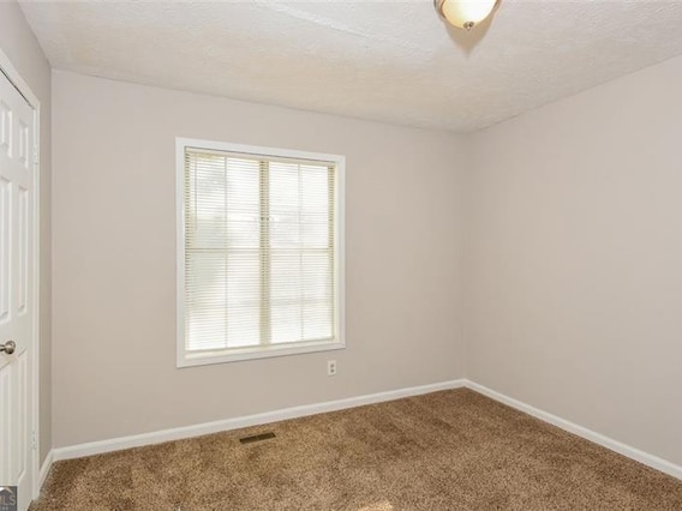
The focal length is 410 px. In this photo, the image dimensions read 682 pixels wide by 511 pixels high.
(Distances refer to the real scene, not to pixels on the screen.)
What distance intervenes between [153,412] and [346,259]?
1.93m

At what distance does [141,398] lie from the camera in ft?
9.42

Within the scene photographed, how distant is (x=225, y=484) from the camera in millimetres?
2412

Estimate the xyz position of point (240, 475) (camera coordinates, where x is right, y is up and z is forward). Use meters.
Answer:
(-0.62, -1.37, 2.50)

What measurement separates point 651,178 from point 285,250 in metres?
2.61

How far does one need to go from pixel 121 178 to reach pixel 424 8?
2.21 meters

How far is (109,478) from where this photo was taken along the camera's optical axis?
244cm

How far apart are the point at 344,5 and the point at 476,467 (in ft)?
9.13

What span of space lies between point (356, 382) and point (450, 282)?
1385mm

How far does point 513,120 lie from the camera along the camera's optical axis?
366cm

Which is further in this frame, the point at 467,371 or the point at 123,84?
the point at 467,371

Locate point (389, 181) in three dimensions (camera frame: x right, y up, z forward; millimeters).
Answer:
(449, 687, 3802)

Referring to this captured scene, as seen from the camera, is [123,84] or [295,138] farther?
[295,138]

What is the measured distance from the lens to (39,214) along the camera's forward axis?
228 centimetres

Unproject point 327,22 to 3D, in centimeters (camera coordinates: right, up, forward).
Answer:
(-7, 121, 211)

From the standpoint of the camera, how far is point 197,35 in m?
2.22

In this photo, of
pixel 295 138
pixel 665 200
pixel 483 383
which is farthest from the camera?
pixel 483 383

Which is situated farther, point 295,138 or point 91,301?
point 295,138

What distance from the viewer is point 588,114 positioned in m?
3.03

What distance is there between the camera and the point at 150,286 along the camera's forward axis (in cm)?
290

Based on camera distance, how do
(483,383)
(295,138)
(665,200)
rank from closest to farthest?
1. (665,200)
2. (295,138)
3. (483,383)

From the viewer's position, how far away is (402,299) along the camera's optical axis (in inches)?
153

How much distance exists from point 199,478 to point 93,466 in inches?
29.2
